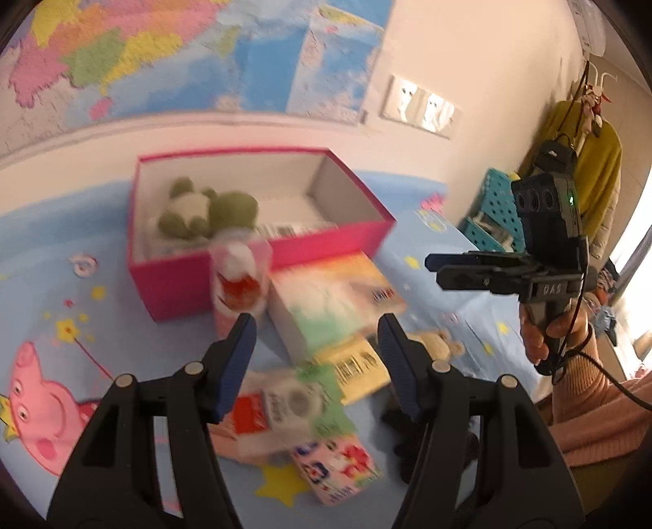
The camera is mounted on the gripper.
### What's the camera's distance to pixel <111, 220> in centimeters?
27.2

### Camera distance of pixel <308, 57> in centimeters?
27.8

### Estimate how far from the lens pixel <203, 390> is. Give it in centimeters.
6.7

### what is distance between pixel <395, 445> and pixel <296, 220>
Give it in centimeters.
32.6

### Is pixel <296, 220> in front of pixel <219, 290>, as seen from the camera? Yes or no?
No.

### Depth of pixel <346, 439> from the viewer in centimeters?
16.1

